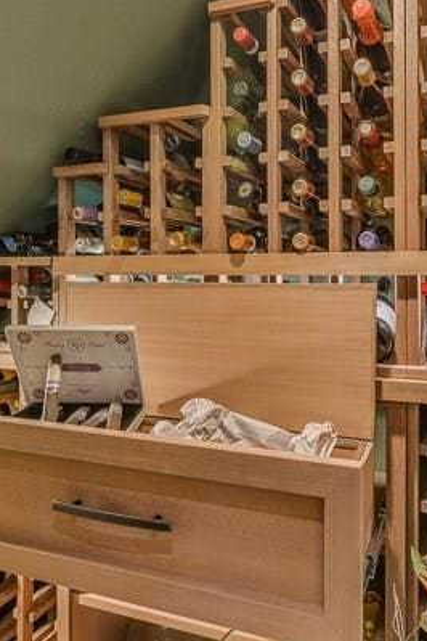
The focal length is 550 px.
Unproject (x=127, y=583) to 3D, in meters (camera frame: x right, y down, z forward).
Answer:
(-0.10, 0.30, 0.66)

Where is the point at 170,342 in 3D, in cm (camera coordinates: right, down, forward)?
(-7, 3, 98)

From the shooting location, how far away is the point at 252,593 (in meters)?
0.61

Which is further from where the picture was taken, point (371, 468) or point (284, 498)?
point (371, 468)

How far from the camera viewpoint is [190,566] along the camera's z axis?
64 cm

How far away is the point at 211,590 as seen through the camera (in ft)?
2.05

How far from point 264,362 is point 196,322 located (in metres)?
0.14

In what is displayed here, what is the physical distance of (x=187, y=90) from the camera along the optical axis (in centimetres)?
160

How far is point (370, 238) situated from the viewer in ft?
3.06

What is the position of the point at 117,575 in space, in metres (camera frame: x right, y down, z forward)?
(-0.11, 0.29, 0.67)

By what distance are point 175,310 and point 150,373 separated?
0.12m

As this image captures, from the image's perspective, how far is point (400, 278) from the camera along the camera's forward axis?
2.93 ft

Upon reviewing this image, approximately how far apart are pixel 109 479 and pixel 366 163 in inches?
29.1

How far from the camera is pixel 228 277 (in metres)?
1.03

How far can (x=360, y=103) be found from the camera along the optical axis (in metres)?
1.04

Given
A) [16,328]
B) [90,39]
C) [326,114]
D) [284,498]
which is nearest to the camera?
[284,498]

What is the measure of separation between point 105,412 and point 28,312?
2.36 ft

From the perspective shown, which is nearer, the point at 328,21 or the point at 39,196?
the point at 328,21

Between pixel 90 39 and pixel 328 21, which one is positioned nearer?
pixel 328 21

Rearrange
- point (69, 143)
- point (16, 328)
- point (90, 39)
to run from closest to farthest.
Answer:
point (16, 328), point (90, 39), point (69, 143)

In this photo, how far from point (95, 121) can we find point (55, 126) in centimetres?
11

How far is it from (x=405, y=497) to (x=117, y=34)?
3.84ft

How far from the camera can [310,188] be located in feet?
3.26
